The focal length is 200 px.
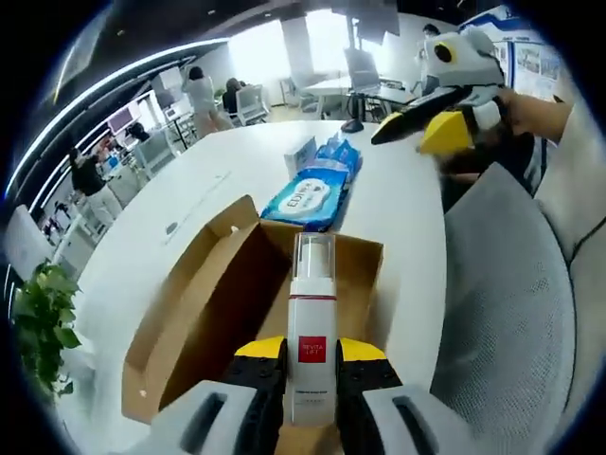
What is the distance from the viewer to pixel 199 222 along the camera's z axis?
411 mm

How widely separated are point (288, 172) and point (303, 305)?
0.431 m

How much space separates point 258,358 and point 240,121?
3046 mm

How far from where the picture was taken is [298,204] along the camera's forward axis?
0.332 meters

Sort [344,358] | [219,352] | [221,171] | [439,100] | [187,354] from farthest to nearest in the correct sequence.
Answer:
[221,171]
[219,352]
[187,354]
[439,100]
[344,358]

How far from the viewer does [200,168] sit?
61.6cm

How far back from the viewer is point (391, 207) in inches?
13.90

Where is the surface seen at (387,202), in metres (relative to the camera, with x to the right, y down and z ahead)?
(0.146, -0.085, 0.362)

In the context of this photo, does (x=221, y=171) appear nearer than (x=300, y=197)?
No

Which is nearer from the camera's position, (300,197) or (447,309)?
(447,309)

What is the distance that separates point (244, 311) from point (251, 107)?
9.886 feet

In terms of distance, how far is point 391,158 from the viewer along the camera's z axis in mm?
466

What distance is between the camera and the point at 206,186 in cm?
51.2

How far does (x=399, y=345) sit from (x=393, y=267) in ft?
0.374

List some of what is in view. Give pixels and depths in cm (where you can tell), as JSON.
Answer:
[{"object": "open brown cardboard shoe box", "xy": [213, 303], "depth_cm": 18.9}, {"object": "blue wet-wipe pack", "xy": [308, 197], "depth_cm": 34.0}, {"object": "white pump bottle", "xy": [311, 294], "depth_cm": 10.6}, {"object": "grey chair", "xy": [511, 313]}]

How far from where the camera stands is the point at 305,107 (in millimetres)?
2029

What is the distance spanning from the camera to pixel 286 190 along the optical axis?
367mm

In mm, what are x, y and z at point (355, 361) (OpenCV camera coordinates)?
(20, 53, 80)
